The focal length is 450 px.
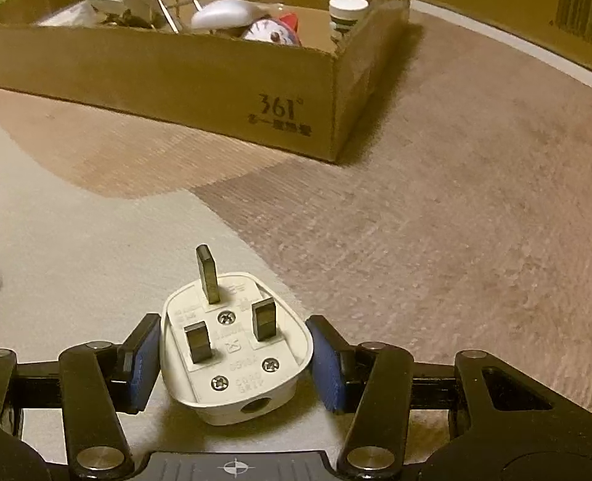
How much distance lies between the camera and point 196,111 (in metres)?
0.262

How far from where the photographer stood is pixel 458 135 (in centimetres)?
27.0

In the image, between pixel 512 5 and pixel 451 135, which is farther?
pixel 512 5

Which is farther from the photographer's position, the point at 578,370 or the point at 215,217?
the point at 215,217

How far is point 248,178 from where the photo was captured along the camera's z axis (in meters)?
0.246

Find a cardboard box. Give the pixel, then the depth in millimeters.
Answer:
(175, 79), 249 millimeters

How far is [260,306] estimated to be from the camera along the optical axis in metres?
0.129

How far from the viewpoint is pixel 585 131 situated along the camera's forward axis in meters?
0.274

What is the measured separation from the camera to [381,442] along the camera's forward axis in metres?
0.065

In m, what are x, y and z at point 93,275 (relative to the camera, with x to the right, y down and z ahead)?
(-0.095, 0.018, 0.203)

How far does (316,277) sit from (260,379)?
8.6 centimetres

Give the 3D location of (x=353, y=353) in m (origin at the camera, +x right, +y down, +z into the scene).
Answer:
(0.014, 0.026, 0.104)

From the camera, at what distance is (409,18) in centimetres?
39.0

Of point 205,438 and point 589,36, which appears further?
point 589,36

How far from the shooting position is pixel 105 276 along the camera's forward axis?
7.98 inches

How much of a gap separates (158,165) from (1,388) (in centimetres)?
20.1

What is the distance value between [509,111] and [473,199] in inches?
4.01

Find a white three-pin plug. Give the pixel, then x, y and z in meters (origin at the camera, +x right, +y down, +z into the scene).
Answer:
[236, 347], at (-0.016, 0.031, 0.129)
